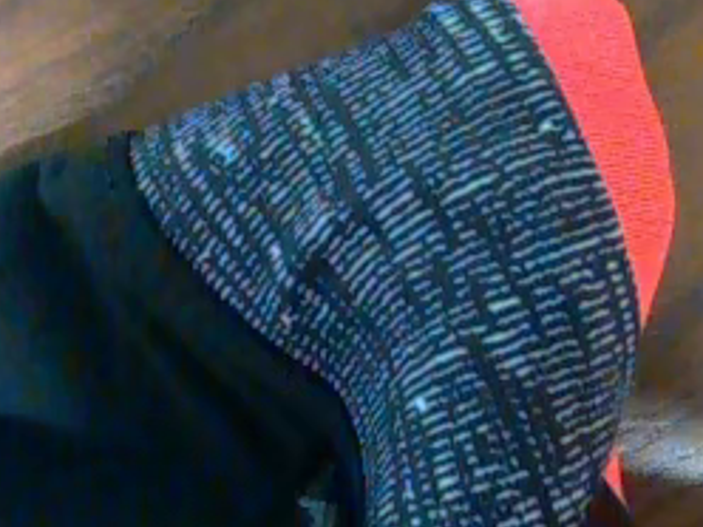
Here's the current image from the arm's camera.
In this image, the depth of the surface at [457, 106] is roughly 86 mm.
From the look of it, the surface at [557, 15] is 90 mm from the camera.
In this image, the depth of the surface at [678, 230] is roughly 97 mm.
